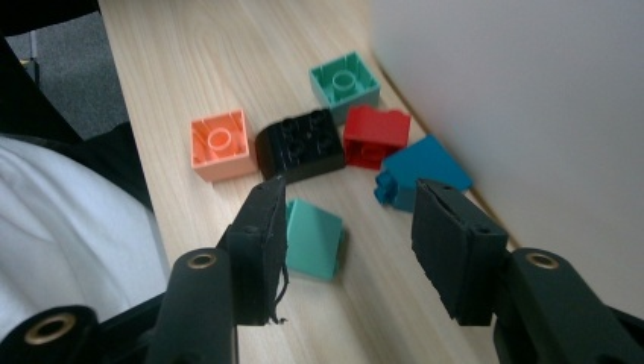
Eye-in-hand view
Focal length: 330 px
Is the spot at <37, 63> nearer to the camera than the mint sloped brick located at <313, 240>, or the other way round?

mint sloped brick located at <313, 240>

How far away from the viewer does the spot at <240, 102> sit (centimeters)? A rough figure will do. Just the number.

22

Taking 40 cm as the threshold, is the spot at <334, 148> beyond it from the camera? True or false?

False

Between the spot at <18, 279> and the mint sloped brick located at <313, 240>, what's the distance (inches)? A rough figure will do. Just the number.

6

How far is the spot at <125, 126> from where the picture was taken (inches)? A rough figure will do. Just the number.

13

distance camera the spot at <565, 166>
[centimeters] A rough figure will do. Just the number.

11

